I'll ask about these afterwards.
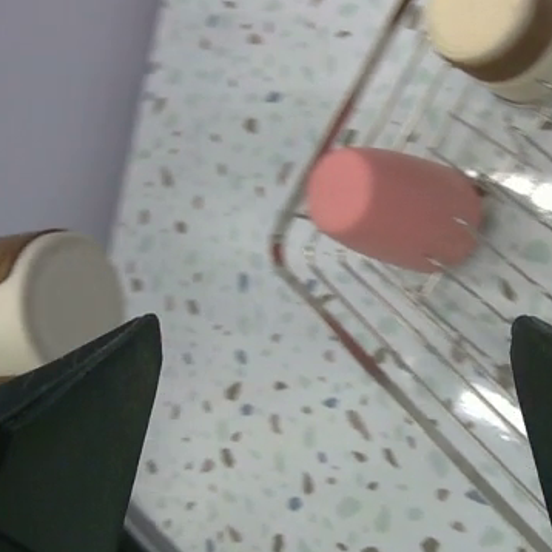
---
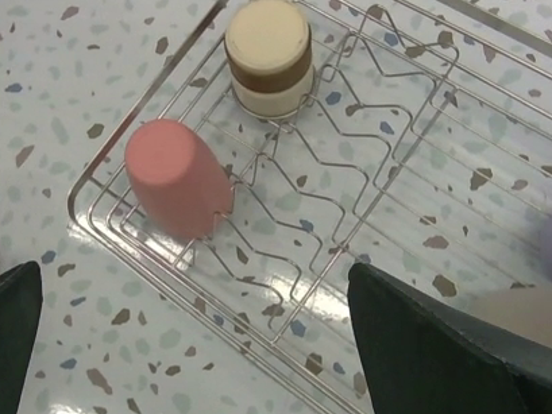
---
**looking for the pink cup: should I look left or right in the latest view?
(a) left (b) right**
a

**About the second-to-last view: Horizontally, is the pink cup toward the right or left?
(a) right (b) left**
a

